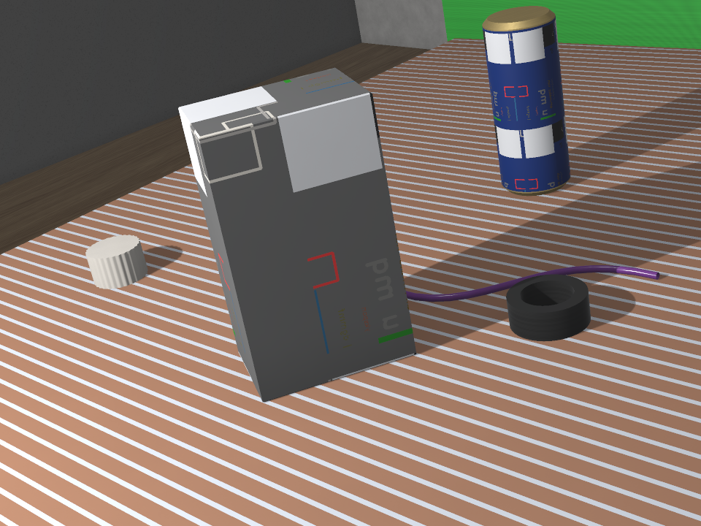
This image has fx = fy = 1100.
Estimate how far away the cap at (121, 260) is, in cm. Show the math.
Actual span ≈ 4.0 cm
Endpoints: (90, 269), (143, 254)
Apparent span = √((143 - 90)² + (269 - 254)²) = 55 px
Distance from the camera = focal length × actual span / apparent span = 1100 × 4.0 / 55 = 80.0 cm
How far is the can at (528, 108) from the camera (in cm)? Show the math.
Actual span ≈ 13.9 cm
Endpoints: (517, 7), (538, 194)
Apparent span = √((538 - 517)² + (194 - 7)²) = 188 px
Distance from the camera = focal length × actual span / apparent span = 1100 × 13.9 / 188 = 81.3 cm
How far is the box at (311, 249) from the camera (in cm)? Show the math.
Actual span ≈ 17.3 cm
Endpoints: (271, 84), (343, 376)
Apparent span = √((343 - 271)² + (376 - 84)²) = 301 px
Distance from the camera = focal length × actual span / apparent span = 1100 × 17.3 / 301 = 63.2 cm
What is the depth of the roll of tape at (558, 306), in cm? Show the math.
Actual span ≈ 4.7 cm
Endpoints: (508, 311), (589, 303)
Apparent span = √((589 - 508)² + (311 - 303)²) = 81 px
Distance from the camera = focal length × actual span / apparent span = 1100 × 4.7 / 81 = 63.8 cm
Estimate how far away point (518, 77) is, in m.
0.796
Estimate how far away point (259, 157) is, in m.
0.580
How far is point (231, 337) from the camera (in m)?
0.715
